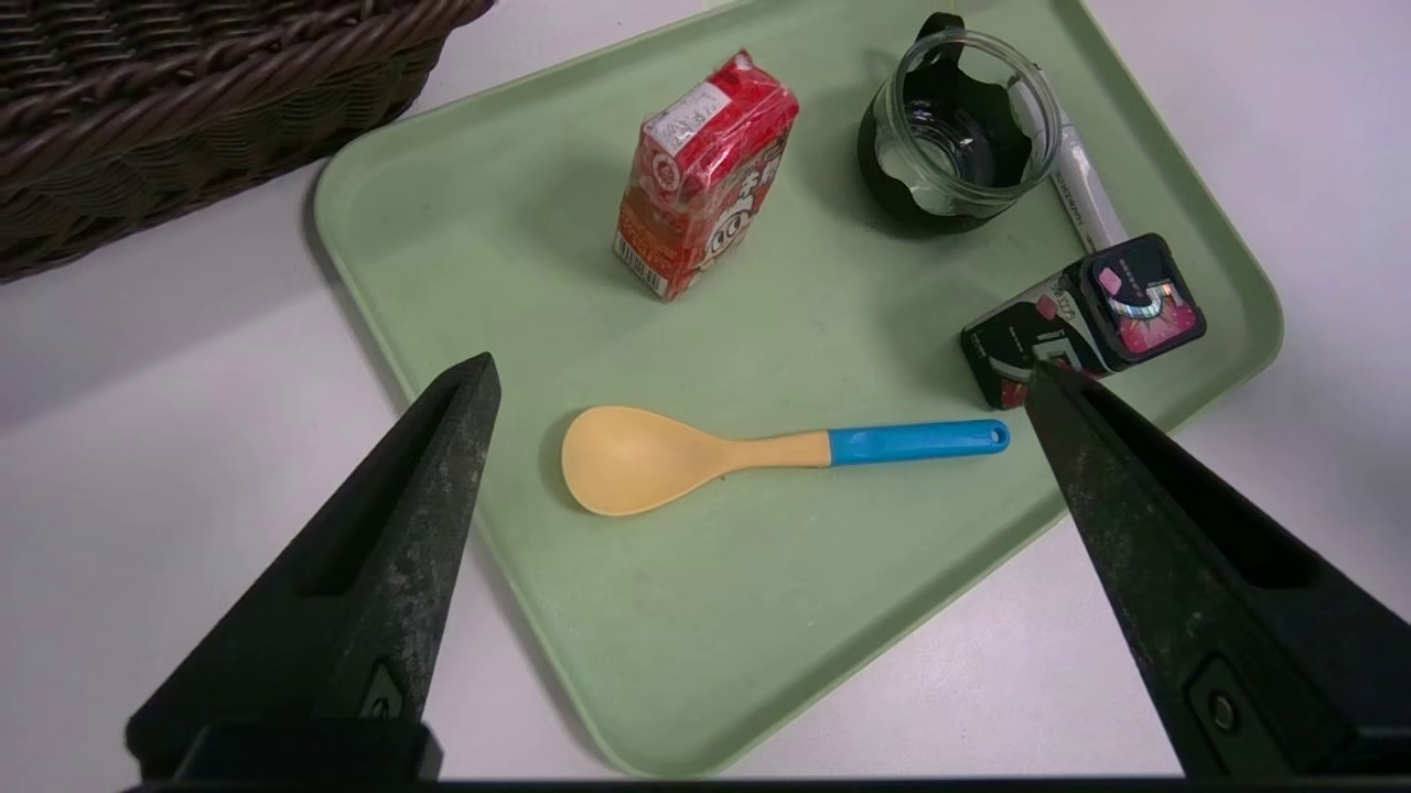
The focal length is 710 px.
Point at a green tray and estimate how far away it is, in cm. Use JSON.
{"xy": [712, 604], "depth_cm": 26.8}
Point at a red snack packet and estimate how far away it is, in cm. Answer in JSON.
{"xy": [712, 139], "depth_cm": 20.9}
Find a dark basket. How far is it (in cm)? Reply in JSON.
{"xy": [173, 97], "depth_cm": 17.6}
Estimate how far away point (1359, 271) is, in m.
0.382
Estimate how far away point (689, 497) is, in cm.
27.5
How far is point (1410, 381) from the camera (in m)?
0.371
